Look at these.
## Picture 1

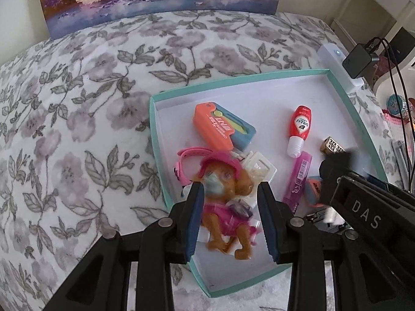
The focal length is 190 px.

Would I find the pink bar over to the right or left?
Right
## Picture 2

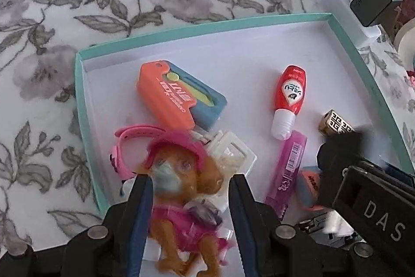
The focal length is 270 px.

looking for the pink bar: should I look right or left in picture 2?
Right
